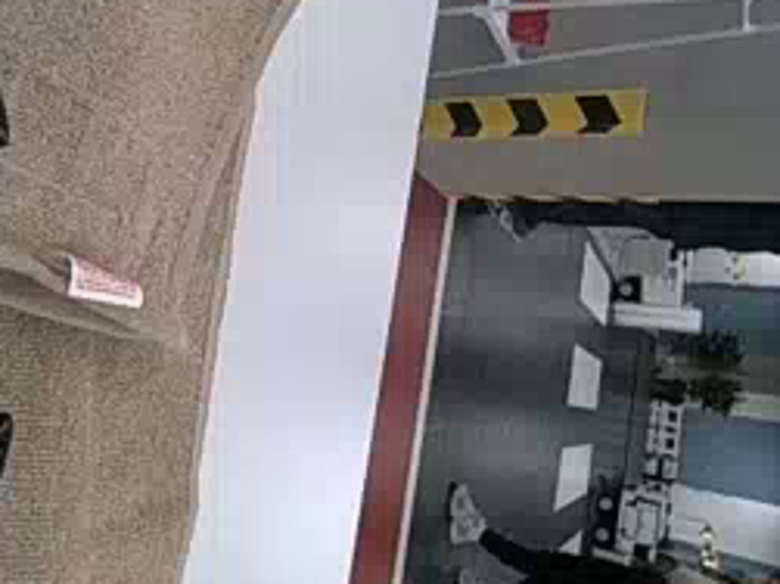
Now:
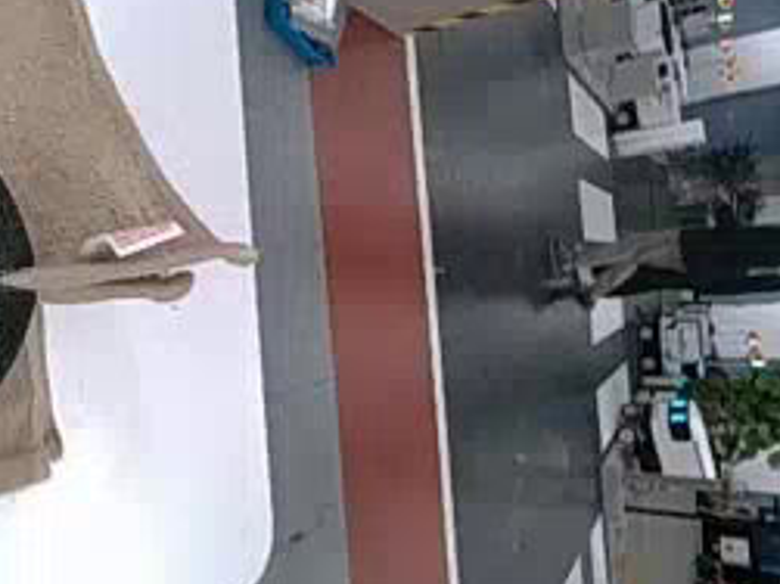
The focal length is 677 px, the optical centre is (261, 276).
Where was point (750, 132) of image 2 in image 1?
[741, 329]
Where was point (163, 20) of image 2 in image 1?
[311, 471]
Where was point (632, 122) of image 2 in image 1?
[634, 295]
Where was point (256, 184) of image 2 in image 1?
hidden
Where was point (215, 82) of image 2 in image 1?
[340, 515]
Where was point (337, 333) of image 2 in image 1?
hidden
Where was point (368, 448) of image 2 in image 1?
out of view
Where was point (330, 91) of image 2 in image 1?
hidden
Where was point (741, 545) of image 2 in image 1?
out of view
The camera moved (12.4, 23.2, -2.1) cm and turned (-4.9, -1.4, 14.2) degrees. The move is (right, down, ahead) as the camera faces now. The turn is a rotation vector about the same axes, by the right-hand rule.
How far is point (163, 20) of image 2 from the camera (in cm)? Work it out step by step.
Match in image 1: (311, 471)
Lens distortion: small
With the camera's turn undone = (311, 471) rotated by (4.9, 1.4, -14.2) degrees = (365, 391)
Parallax in y = 391 - 20 = 371 px
Pixels from centre = 391 - 276 = 115 px
Depth = (focal length * move down - pixels from centre * move ahead) / parallax = (677 * 23.2 - 115 * (-2.1)) / 371 = (15706.4 - (-241.5)) / 371 = 15947.9 / 371 = 43.0 cm
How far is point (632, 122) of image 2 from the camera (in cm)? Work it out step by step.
Match in image 1: (634, 295)
Lens distortion: small
With the camera's turn undone = (634, 295) rotated by (4.9, 1.4, -14.2) degrees = (644, 141)
Parallax in y = 141 - 122 = 19 px
Pixels from centre = 141 - 276 = -135 px
Depth = (focal length * move down - pixels from centre * move ahead) / parallax = (677 * 23.2 - (-135) * (-2.1)) / 19 = (15706.4 - 283.5) / 19 = 15422.9 / 19 = 811.7 cm
